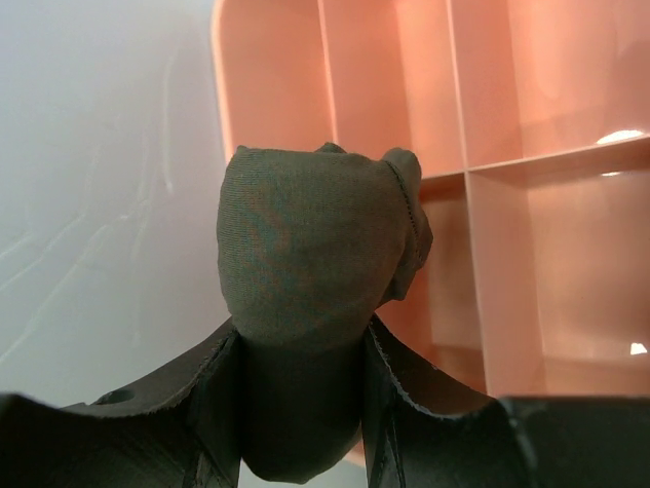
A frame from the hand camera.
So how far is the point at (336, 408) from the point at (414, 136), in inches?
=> 6.3 in
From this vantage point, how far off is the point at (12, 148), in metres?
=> 0.146 m
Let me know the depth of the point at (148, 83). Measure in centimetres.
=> 18.3 cm
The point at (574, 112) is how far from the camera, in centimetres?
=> 16.6 cm
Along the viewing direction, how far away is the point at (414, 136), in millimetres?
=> 220 mm
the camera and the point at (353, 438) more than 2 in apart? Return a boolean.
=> true
